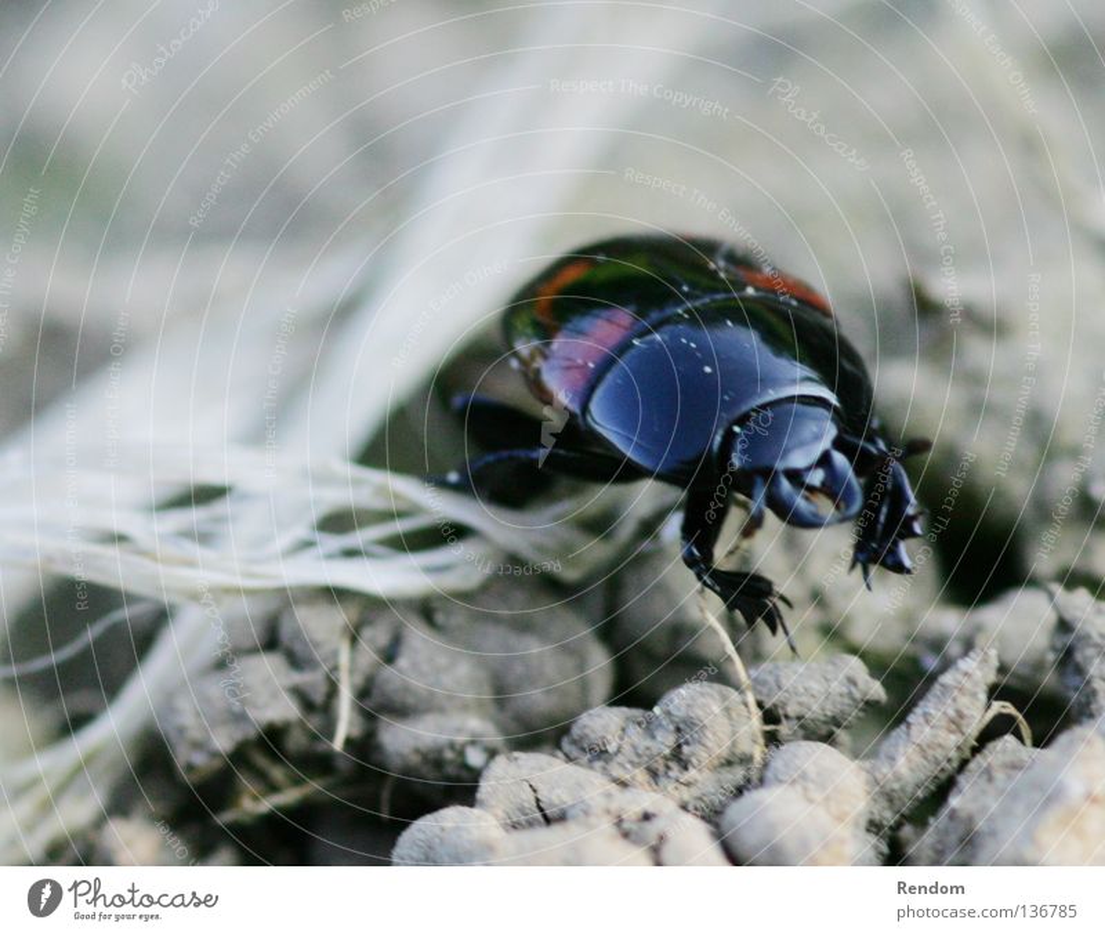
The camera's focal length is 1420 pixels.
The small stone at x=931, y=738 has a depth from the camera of 39 mm.
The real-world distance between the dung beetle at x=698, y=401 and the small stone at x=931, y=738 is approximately 11 mm.
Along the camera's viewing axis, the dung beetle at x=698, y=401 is 42 mm out.
